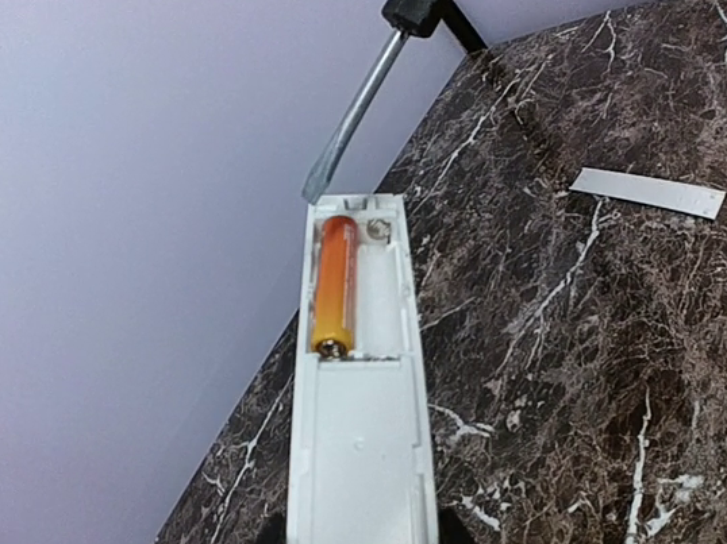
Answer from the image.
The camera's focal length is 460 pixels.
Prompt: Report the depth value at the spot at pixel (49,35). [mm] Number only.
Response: 436

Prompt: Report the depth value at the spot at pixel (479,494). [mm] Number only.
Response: 288

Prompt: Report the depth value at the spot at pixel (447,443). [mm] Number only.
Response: 333

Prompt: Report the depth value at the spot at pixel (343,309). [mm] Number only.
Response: 111

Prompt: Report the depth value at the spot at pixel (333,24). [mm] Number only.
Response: 670

